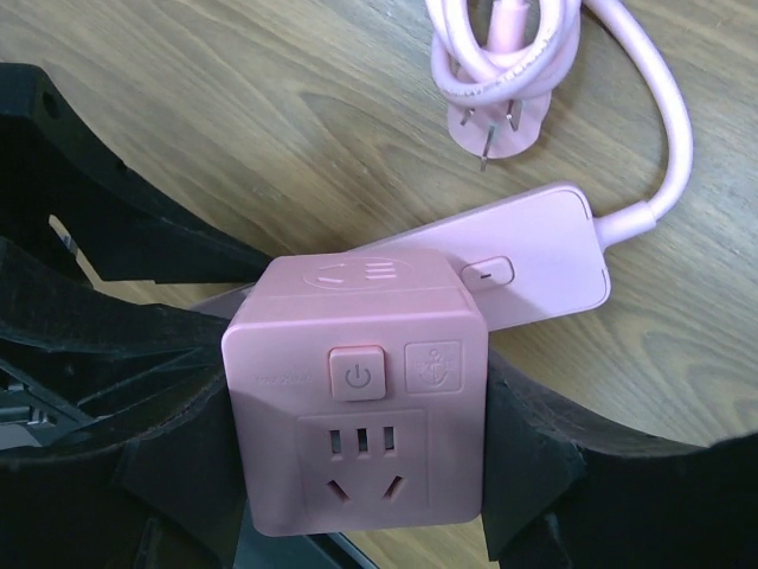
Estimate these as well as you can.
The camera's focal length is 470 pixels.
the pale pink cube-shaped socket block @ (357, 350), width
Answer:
Something like 5.7 centimeters.
